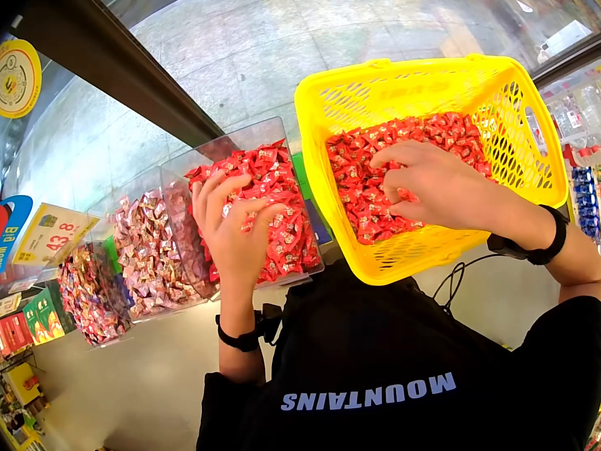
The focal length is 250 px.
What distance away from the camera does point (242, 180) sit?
0.288m

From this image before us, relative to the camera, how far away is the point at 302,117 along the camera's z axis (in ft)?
1.009

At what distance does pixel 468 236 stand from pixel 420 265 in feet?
0.342

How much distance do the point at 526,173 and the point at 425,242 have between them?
1.048 feet

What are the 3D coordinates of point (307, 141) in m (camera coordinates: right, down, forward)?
(0.007, -0.107, 0.310)

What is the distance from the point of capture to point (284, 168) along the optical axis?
19.41 inches

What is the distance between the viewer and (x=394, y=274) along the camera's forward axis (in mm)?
311

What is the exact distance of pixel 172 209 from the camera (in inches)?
19.67

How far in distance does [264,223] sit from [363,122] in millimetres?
333

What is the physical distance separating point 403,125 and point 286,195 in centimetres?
29.8

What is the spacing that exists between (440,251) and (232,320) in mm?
307

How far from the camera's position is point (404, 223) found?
461 millimetres

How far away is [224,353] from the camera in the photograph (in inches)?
14.44

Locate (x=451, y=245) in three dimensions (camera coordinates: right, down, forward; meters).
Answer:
(0.217, 0.027, 0.315)

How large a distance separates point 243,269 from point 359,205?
292 millimetres

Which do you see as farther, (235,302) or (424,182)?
(235,302)

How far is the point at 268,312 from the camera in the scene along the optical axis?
390 mm

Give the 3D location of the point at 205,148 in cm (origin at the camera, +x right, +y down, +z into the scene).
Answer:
(-20.5, -16.4, 49.2)

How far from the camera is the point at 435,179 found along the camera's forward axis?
21.0 centimetres
